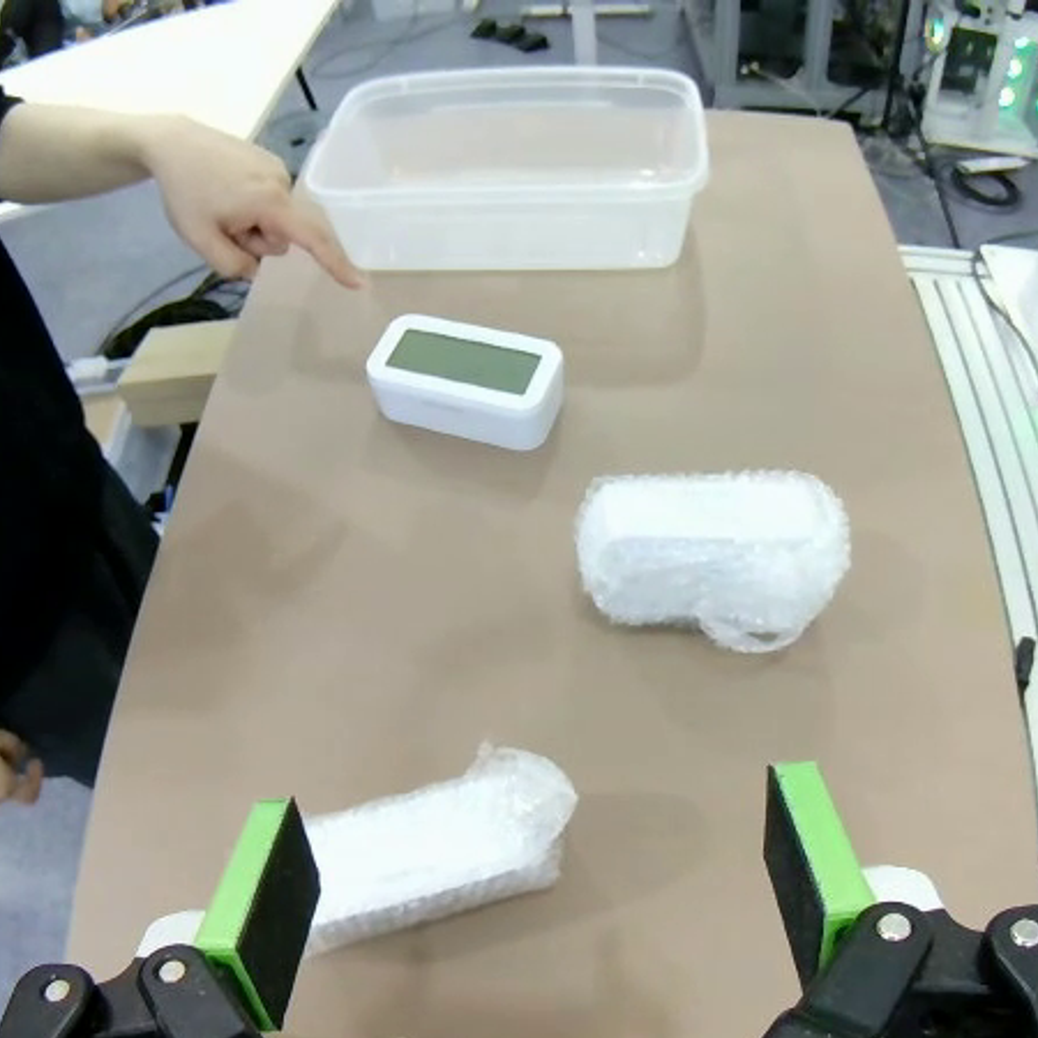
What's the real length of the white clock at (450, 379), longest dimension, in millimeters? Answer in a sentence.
Taking its longest dimension, the white clock at (450, 379) measures about 142 mm.
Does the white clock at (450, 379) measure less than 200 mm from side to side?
Yep
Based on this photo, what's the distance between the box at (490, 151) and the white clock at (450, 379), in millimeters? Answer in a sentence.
In the real scene, the box at (490, 151) and the white clock at (450, 379) are separated by 342 mm, point to point.
